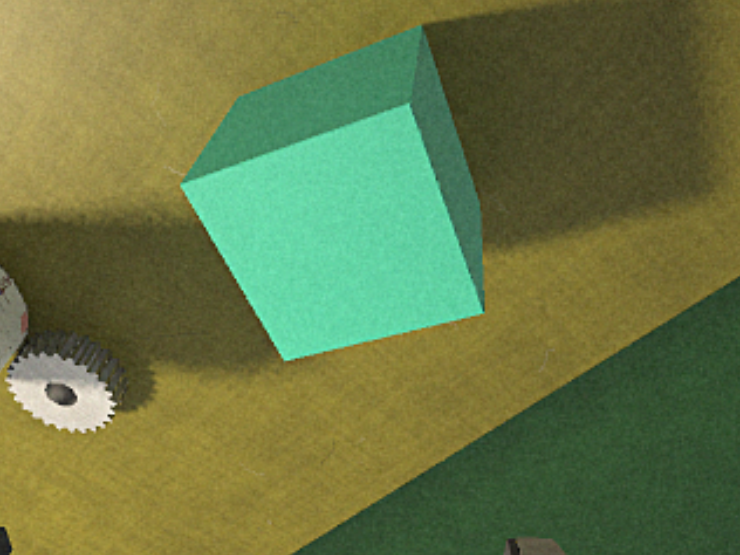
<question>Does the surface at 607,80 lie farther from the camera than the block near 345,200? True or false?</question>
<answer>True</answer>
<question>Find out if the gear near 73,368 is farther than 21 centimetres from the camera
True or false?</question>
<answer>True</answer>
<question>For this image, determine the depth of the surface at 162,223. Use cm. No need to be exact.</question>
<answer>25 centimetres from the camera.</answer>
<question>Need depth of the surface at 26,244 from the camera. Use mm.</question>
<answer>I'd say 266 millimetres.</answer>
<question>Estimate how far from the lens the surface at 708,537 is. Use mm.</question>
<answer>Roughly 1578 millimetres from the viewpoint.</answer>
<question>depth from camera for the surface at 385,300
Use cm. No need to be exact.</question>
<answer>The depth is 19 centimetres.</answer>
